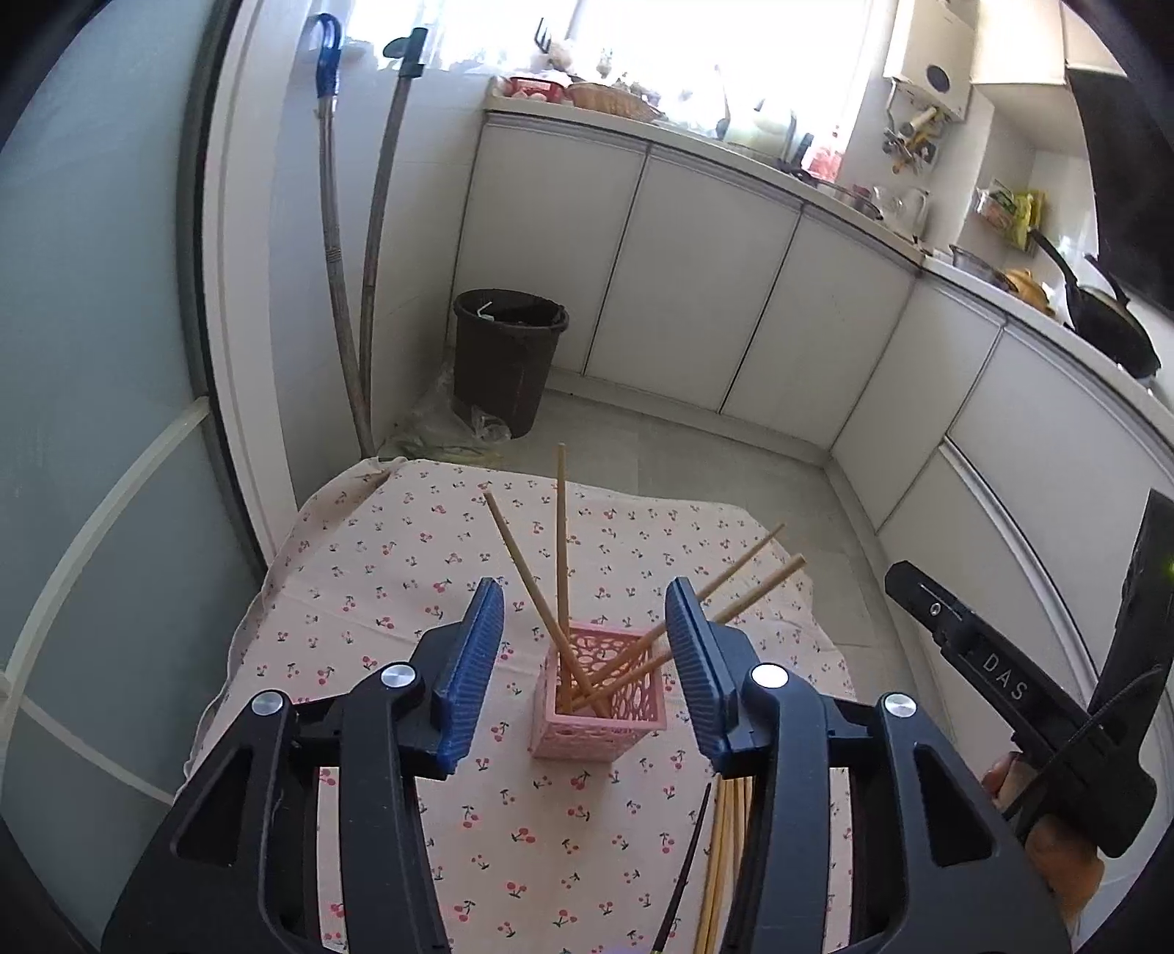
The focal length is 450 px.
Please give distance of the cherry-print cloth near (412, 566) from the dark bin near (507, 360).

59.2 centimetres

So which is further, the pink lattice holder near (600, 701) or the cherry-print cloth near (412, 566)?

The cherry-print cloth

Set the gripper width for the dark bin near (507, 360): how wide is it?

21.9 centimetres

So how far away from us is the dark bin near (507, 360) in this picture?

90.7 centimetres

